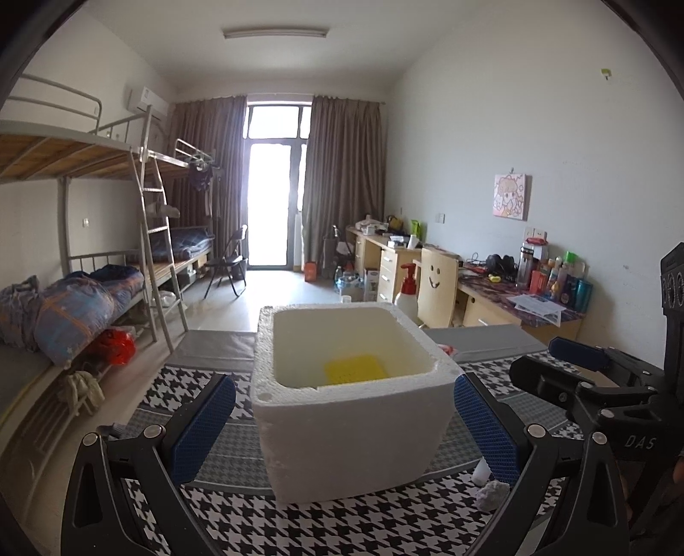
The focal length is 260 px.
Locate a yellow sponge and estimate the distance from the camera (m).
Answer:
[355,367], 0.327 m

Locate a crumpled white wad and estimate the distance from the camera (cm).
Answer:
[492, 498], 19.1 cm

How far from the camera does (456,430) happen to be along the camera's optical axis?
1.067 ft

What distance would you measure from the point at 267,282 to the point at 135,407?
2447 millimetres

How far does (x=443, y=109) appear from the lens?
6.304 ft

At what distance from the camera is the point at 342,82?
2.971 meters

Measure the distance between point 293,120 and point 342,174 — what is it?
1165mm

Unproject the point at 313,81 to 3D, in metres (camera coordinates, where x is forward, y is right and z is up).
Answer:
(2.896, -0.455, 3.205)

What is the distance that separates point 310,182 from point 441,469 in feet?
12.253

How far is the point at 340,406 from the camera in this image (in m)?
0.167

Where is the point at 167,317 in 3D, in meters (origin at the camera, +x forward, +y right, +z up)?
(2.077, -1.661, -0.186)

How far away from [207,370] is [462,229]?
6.722 feet

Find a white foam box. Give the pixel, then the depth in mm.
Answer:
(353, 402), 169 mm

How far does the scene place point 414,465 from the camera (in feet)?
0.742

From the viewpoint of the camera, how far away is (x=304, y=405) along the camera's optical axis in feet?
0.525

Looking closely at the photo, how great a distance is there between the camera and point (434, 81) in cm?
192.8

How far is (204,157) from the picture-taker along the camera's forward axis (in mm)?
2544

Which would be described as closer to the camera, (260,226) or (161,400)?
(161,400)

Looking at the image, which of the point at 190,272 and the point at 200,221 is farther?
the point at 200,221

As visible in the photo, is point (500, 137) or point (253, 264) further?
point (253, 264)
